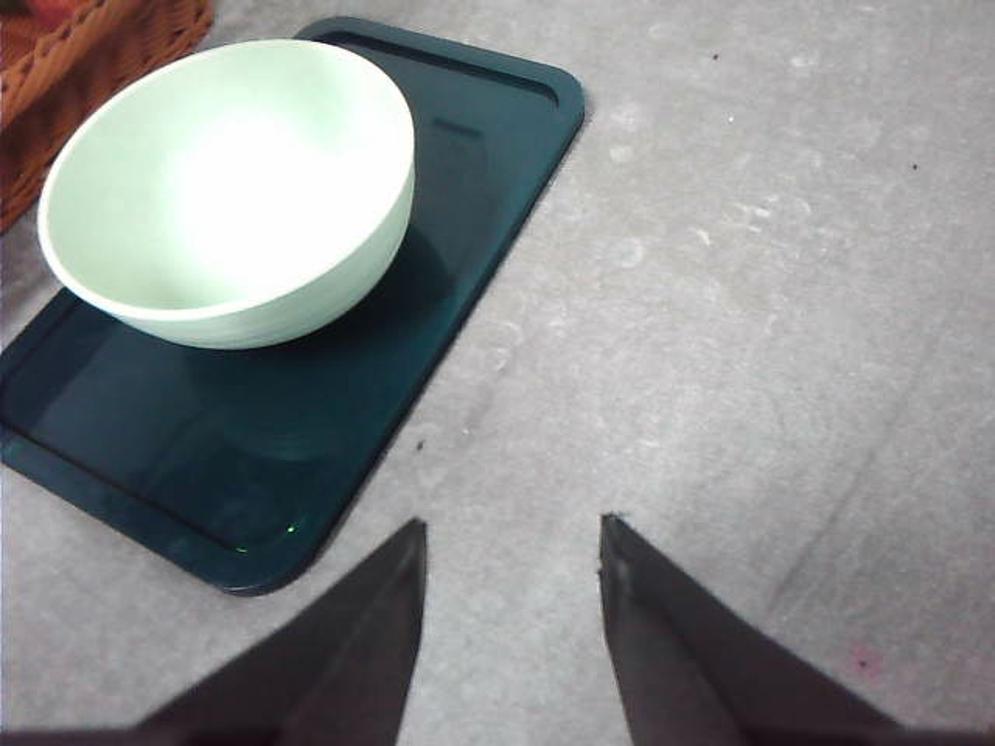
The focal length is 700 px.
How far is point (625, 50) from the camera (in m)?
0.349
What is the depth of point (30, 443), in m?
0.262
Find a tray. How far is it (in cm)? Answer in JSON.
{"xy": [229, 459], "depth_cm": 25.6}
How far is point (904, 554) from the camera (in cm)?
22.4
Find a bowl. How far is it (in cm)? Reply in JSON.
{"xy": [226, 205], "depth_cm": 29.5}
